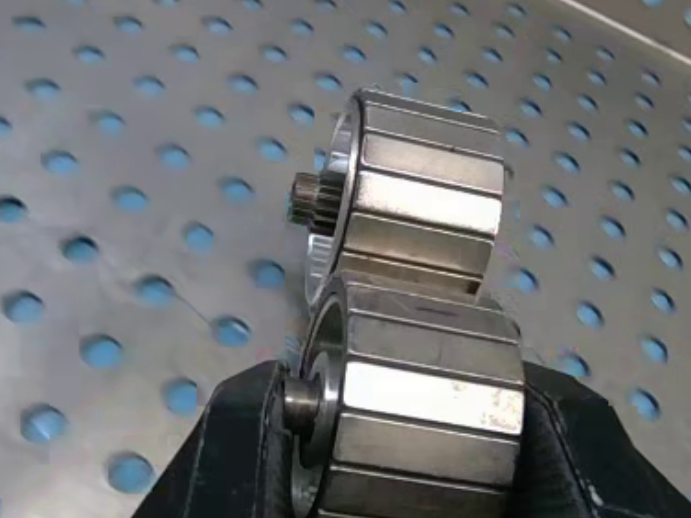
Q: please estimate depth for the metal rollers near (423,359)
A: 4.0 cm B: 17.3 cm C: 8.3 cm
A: C
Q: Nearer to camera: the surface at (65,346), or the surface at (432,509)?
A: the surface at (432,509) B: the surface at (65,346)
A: A
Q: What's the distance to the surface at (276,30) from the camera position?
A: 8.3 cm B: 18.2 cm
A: B
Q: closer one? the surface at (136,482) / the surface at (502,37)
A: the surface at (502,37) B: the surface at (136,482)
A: B
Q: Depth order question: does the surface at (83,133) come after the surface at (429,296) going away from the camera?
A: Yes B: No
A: A
